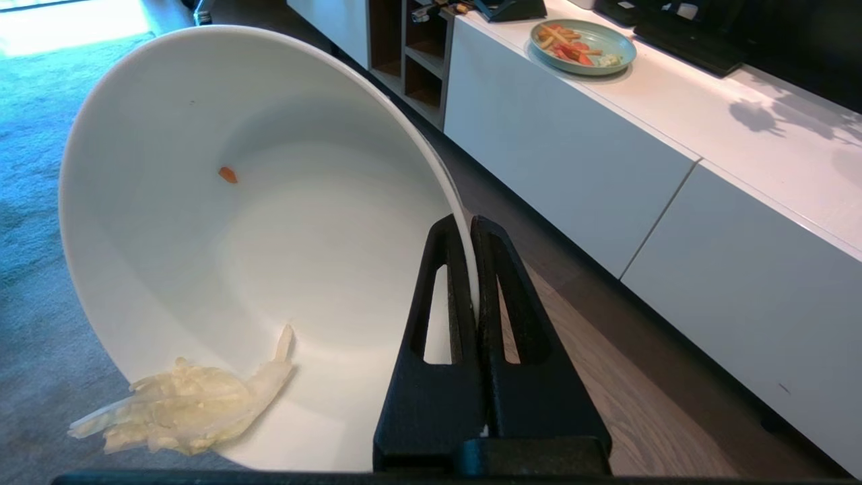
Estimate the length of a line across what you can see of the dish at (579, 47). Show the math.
Real span ≈ 19.4 cm
Edge pixels: (530, 37), (633, 58)
Apparent span = √((633 - 530)² + (58 - 37)²) = 105 px
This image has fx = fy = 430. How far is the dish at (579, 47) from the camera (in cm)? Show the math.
Distance from the camera = focal length × real span / apparent span = 430 × 19.4 / 105 = 79.4 cm
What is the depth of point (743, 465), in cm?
76.6
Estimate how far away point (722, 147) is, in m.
0.666
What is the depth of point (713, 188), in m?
0.633
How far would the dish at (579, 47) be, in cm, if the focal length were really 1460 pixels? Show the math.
Distance from the camera = focal length × real span / apparent span = 1460 × 19.4 / 105 = 269.8 cm
